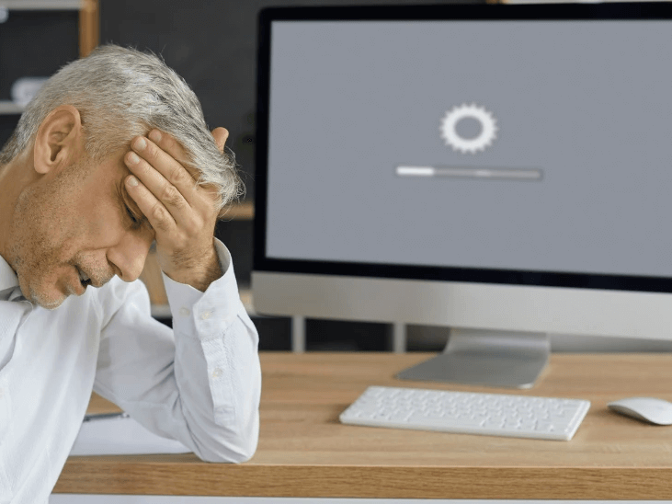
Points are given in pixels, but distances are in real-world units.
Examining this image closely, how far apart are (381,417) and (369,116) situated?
1.42 feet

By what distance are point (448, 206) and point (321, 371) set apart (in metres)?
0.30

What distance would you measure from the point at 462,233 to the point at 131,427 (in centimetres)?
51

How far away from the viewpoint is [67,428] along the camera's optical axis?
3.42 ft

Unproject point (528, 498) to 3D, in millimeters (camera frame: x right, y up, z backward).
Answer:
(196, -252, -1009)

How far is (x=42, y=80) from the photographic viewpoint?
418 cm

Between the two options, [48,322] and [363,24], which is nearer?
[48,322]

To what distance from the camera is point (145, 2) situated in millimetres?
4268

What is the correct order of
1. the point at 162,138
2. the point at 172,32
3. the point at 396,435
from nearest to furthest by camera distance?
the point at 162,138 < the point at 396,435 < the point at 172,32

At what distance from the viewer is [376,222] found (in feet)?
4.48

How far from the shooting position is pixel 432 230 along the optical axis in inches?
53.3

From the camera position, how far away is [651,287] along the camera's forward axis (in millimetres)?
1274

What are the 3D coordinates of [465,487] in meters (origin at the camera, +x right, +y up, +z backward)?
(0.13, -0.24, -1.01)

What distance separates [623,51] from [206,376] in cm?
68

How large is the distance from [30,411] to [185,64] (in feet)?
11.3

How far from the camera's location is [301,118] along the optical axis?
1384mm

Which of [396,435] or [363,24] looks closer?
[396,435]

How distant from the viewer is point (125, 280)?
0.94 meters

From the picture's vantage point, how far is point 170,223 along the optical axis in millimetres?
926

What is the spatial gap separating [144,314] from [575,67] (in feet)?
2.10

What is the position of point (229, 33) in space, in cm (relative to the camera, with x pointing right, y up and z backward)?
(-47, 96, -427)

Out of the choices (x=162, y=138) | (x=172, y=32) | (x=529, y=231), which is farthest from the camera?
(x=172, y=32)

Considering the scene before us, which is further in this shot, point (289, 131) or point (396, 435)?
point (289, 131)
